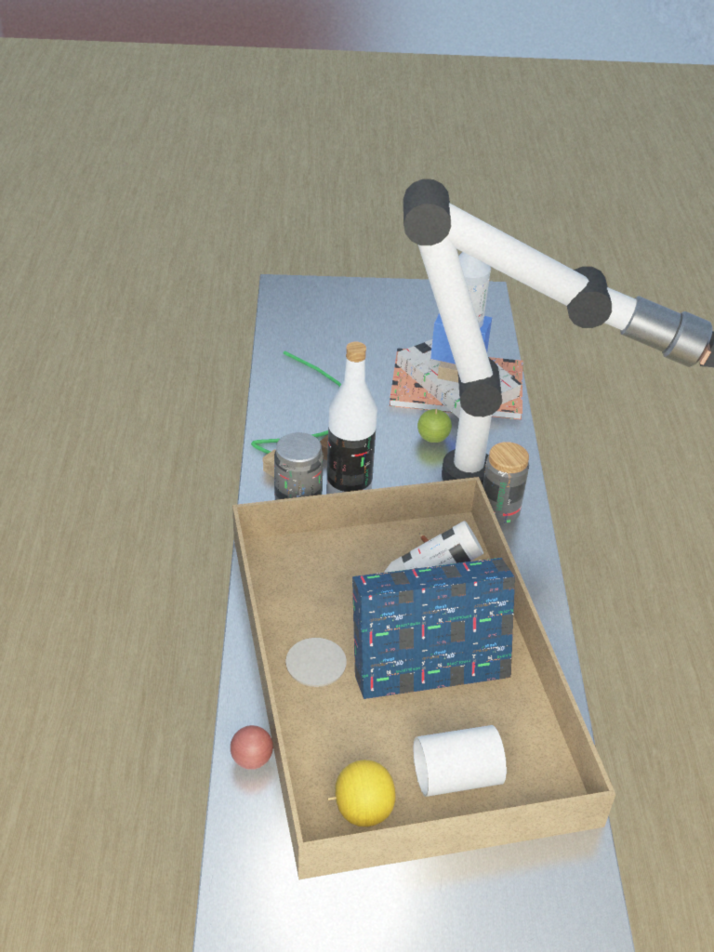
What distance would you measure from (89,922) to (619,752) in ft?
4.076

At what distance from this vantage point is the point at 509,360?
2226 mm

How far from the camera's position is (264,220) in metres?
4.492

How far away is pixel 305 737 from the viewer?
1574 mm

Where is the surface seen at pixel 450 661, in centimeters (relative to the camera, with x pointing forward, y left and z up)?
(161.0, -13.0, -25.8)

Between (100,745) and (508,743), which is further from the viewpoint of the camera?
(100,745)

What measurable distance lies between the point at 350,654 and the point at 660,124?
429.8 cm

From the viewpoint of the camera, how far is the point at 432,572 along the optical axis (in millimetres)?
1592

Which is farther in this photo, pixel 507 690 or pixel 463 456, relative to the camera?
pixel 463 456

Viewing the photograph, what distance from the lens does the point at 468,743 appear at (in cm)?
147.0

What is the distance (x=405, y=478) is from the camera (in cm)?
198.1

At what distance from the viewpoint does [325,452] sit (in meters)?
1.997

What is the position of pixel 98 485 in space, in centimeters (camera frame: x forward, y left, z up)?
(332.9, 74.3, -2.8)

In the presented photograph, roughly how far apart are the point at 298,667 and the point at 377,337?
843 millimetres

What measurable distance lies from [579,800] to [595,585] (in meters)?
1.725

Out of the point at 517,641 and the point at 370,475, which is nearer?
the point at 517,641

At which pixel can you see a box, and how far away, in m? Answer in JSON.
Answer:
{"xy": [432, 627], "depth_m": 1.580}

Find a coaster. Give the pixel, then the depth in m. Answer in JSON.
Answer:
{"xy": [316, 662], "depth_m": 1.666}

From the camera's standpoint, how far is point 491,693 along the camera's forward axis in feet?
5.392
